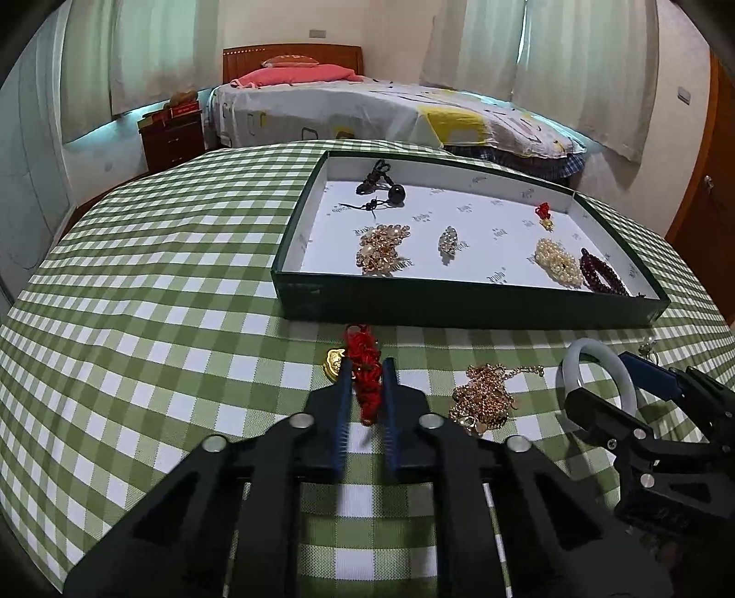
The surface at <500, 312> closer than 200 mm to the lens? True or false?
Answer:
True.
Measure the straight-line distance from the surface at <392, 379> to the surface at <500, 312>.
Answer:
Looks like 86 mm.
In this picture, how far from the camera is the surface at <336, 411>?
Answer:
About 84 mm.
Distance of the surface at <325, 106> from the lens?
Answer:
That's 649 mm.
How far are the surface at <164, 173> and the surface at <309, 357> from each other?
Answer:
Close to 434 mm.
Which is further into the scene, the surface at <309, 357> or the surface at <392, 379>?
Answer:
The surface at <309, 357> is further away.
